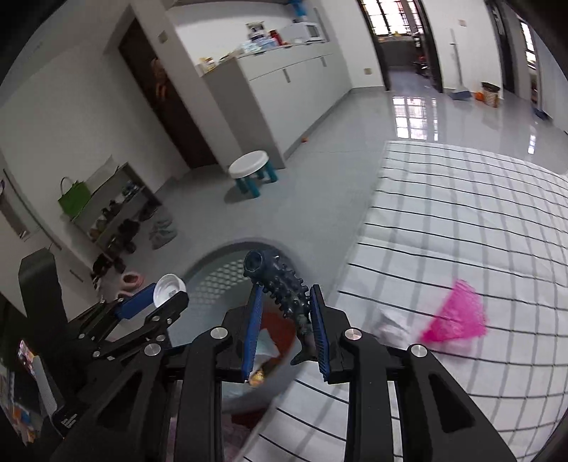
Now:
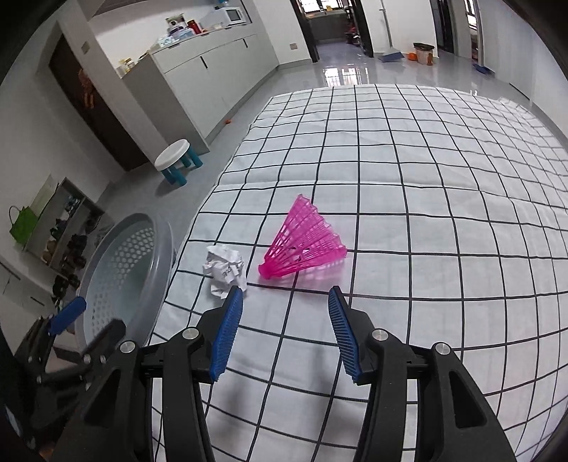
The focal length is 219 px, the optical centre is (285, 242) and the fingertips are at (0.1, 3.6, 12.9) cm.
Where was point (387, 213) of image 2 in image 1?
[503, 298]
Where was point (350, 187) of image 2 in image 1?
[481, 270]
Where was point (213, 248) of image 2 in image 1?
[390, 314]
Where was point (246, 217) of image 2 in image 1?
[402, 281]
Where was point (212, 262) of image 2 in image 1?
[387, 326]
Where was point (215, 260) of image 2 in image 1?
[389, 325]
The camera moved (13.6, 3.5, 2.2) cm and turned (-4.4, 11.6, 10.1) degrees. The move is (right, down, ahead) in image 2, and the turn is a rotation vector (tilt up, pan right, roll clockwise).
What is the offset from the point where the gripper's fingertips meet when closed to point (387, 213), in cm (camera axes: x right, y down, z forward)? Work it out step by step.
Same point in image 1: (503, 298)
Lens distortion: too large to triangulate
Depth ≈ 18.5 cm
Right of the camera ≈ 9.5 cm
Down from the camera ≈ -2.6 cm
Offset = (right, down, depth) - fingertips = (9.5, -2.6, 18.5) - (0.1, 3.6, 12.9) = (9.4, -6.2, 5.6) cm
Between the fingers? no
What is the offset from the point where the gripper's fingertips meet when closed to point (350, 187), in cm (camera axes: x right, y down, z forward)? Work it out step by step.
Same point in image 1: (481, 270)
Lens distortion: too large to triangulate
Depth ≈ 21.4 cm
Right of the camera ≈ 6.8 cm
Down from the camera ≈ -5.6 cm
Offset = (right, down, depth) - fingertips = (6.8, -5.6, 21.4) - (0.1, 3.6, 12.9) = (6.7, -9.2, 8.5) cm
Between the fingers? no
